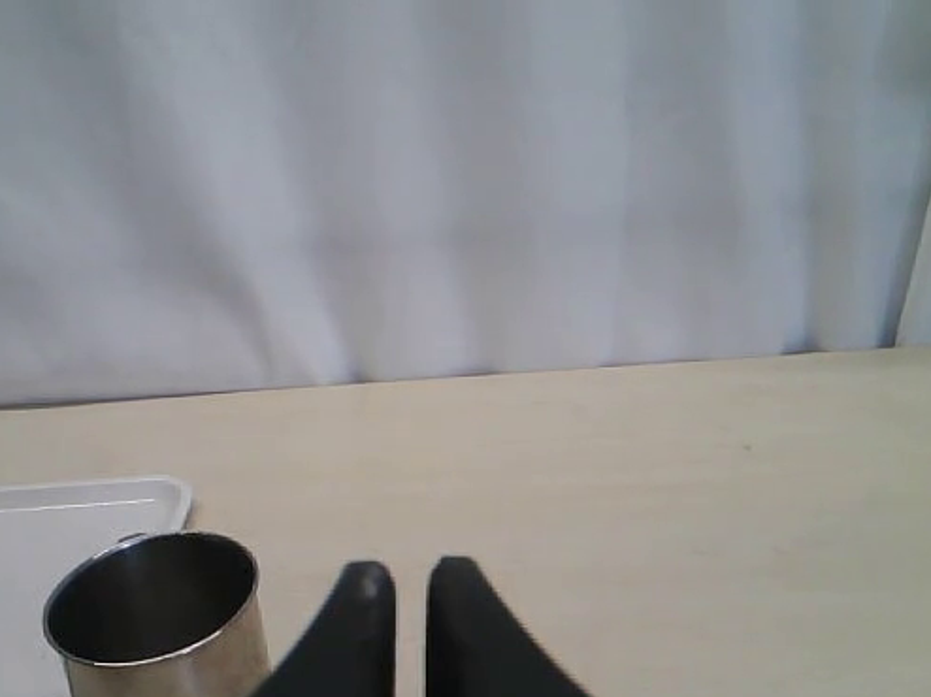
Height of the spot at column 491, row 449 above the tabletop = 0 millimeters
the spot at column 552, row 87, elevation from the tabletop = 207 millimeters
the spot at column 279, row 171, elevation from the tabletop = 167 millimeters
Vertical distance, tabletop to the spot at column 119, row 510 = 0 millimeters
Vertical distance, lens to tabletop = 290 millimeters
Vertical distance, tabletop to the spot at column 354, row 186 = 153 millimeters
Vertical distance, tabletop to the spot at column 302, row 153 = 179 millimeters
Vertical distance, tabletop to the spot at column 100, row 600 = 64 millimeters
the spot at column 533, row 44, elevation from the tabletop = 234 millimeters
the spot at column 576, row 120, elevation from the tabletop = 184 millimeters
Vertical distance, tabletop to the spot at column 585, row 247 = 95 millimeters
